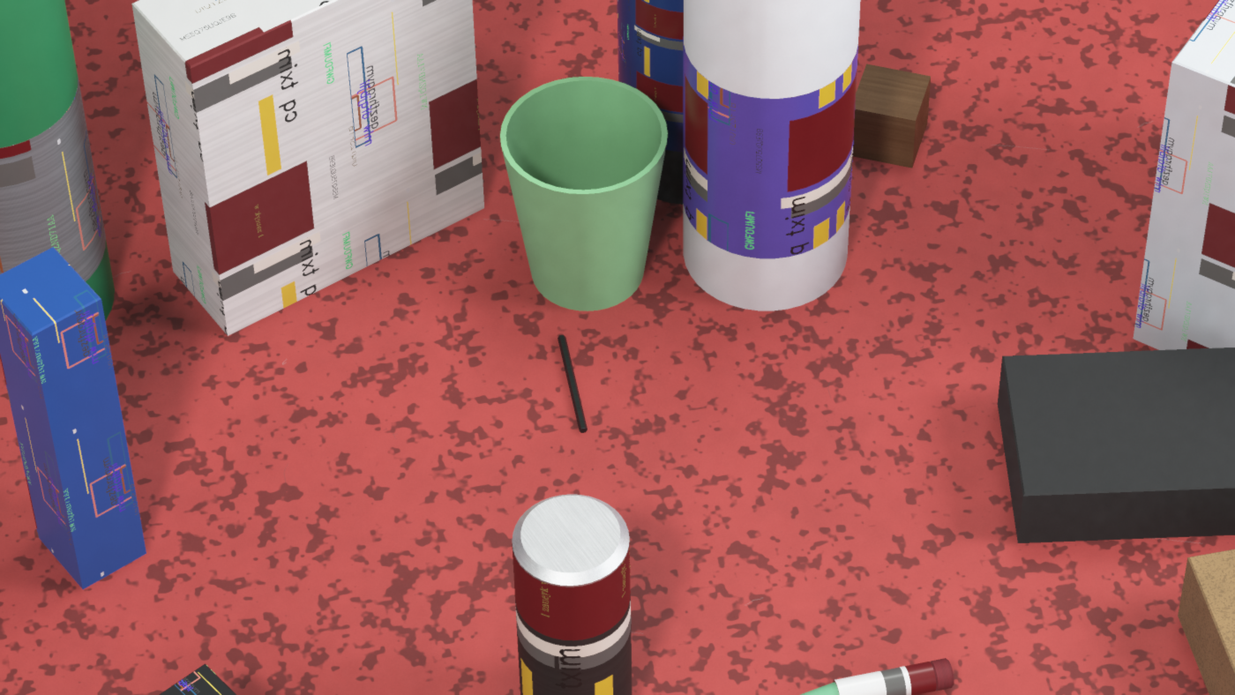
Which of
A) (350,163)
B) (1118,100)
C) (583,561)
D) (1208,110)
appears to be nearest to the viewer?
(583,561)

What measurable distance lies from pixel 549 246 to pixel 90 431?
11.00 inches

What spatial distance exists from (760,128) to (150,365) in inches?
13.62

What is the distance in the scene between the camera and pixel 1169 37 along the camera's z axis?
201.2 cm

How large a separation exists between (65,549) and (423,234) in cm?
28.4

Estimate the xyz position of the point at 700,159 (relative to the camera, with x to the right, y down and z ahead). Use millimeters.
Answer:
(43, -96, 1816)

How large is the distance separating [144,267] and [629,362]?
0.269 meters

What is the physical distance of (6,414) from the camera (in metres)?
1.833

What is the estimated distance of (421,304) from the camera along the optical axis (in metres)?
1.881

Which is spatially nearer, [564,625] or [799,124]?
[564,625]

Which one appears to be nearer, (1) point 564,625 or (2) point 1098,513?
(1) point 564,625

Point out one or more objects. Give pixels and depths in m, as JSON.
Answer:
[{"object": "cup", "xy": [585, 152], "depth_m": 1.878}]

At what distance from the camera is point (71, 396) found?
1.660m

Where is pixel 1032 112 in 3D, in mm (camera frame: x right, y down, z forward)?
(230, -130, 1972)

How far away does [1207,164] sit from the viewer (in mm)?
1742

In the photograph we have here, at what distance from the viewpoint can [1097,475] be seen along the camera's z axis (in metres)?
1.746

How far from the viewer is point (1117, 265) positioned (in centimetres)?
189.4

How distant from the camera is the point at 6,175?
5.766 feet
